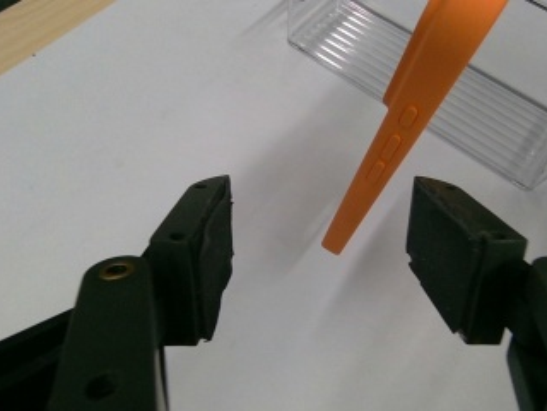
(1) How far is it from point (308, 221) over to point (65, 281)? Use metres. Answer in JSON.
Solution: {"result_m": 0.169}
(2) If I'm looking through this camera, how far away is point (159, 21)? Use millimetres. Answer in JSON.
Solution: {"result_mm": 357}
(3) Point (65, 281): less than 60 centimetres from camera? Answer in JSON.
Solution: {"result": true}
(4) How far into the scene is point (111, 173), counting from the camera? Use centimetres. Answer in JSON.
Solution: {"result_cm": 28.8}
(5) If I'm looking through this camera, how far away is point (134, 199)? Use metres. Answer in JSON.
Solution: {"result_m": 0.279}
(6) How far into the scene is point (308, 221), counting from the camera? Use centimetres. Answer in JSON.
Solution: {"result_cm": 27.2}
